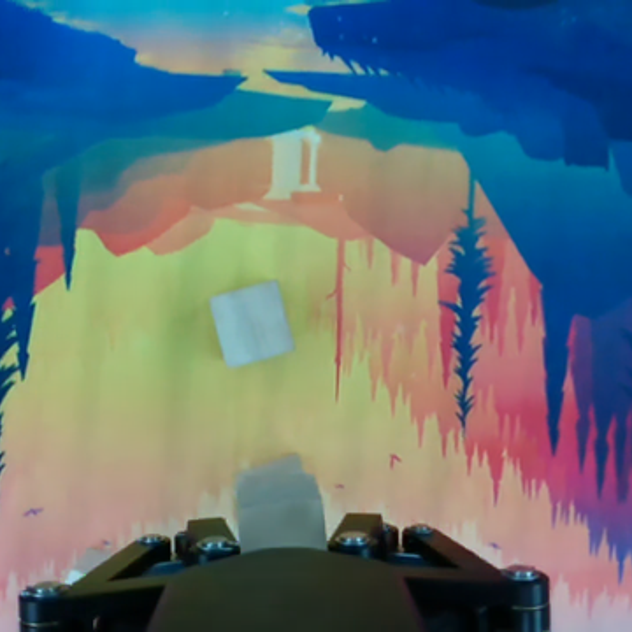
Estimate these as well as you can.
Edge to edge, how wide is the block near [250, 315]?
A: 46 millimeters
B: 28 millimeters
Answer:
B: 28 millimeters
